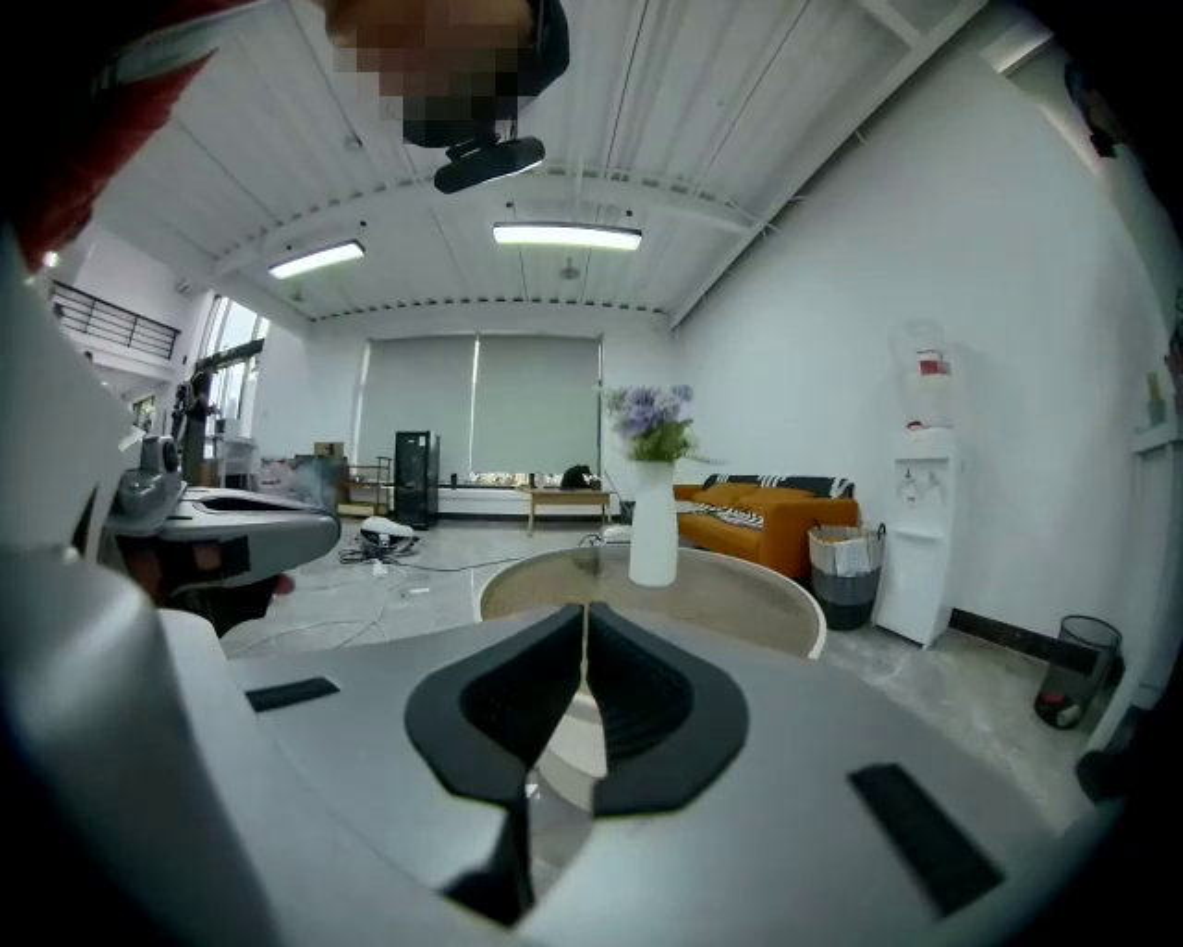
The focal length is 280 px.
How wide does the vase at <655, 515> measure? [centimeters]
8
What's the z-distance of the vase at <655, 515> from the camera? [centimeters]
50
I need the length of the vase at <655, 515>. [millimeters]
227
